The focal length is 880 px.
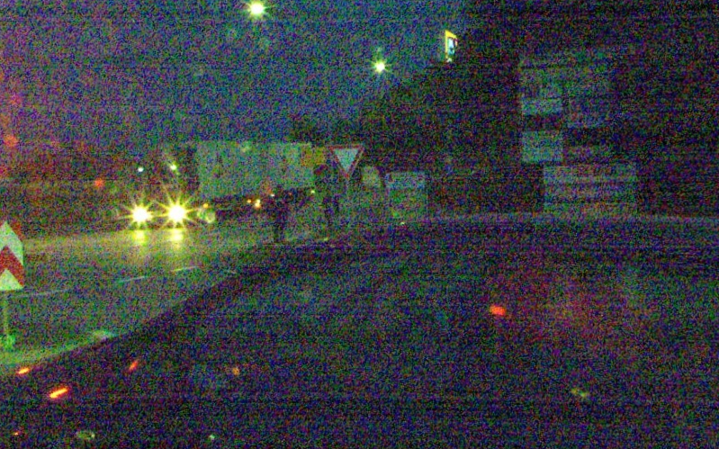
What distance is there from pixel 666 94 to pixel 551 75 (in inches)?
201

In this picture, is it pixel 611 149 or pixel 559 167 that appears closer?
pixel 611 149

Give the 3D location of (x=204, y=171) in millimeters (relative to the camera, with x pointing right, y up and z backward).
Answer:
(-7670, 2534, -43075)

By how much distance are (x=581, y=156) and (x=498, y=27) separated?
4705mm

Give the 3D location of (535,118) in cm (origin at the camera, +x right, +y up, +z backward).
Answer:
(619, 366, -3219)

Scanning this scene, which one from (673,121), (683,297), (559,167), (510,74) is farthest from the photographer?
(559,167)

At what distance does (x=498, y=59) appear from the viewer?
26.5 metres

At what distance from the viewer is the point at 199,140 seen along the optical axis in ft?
141

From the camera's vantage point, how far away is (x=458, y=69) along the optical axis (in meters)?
28.0

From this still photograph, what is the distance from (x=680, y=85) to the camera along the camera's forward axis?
22573mm

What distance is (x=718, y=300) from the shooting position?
7.52 feet

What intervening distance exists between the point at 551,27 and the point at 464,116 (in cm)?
472

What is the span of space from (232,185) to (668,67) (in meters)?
28.2

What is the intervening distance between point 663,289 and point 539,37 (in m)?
24.5

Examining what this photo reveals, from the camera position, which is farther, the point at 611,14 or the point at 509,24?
the point at 509,24

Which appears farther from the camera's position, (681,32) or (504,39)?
(504,39)

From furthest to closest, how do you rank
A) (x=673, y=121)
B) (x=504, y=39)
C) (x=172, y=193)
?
1. (x=172, y=193)
2. (x=504, y=39)
3. (x=673, y=121)

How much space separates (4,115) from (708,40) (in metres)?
16.7

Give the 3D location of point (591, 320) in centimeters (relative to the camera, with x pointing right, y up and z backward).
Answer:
(69, -28, -275)

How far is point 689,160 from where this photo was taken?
2578 cm

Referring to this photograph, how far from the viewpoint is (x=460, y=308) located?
8.59ft

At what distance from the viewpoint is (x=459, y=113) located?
29.2 m

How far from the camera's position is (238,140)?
155ft
